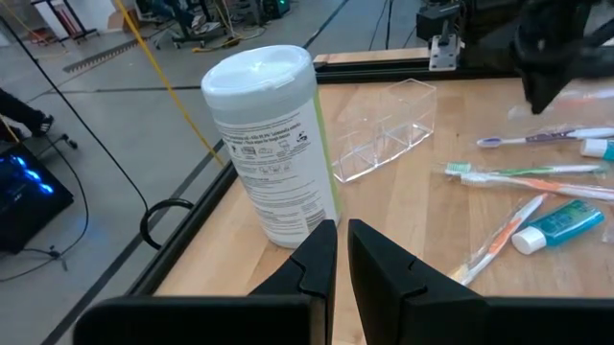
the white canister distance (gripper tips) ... 18.3 centimeters
